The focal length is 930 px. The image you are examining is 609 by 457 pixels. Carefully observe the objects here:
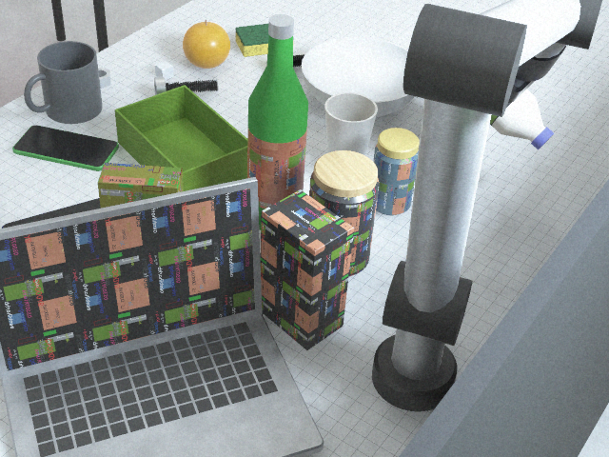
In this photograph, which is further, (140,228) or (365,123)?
(365,123)

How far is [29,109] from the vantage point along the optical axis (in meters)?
1.452

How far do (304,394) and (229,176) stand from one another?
0.384m

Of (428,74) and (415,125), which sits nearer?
(428,74)

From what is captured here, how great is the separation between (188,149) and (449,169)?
2.220 feet

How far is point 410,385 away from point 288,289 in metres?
0.176

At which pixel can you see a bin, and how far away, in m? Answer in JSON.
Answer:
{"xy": [183, 138], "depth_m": 1.410}

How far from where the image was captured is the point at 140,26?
3006mm

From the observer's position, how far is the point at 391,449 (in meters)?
1.008

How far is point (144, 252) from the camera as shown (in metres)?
1.023

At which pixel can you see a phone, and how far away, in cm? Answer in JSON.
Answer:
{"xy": [66, 148], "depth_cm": 137.0}

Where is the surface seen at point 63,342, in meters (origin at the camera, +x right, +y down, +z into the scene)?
(-0.271, 0.128, 1.045)

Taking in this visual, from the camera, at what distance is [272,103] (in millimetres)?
1136

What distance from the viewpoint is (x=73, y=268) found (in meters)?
0.999

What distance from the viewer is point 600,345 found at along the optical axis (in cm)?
126.0

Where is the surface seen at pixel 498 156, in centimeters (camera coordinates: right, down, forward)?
(29.6, -11.0, 142.1)

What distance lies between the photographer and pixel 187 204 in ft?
3.316

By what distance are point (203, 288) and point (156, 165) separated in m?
0.296

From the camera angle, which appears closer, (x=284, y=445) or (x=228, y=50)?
(x=284, y=445)
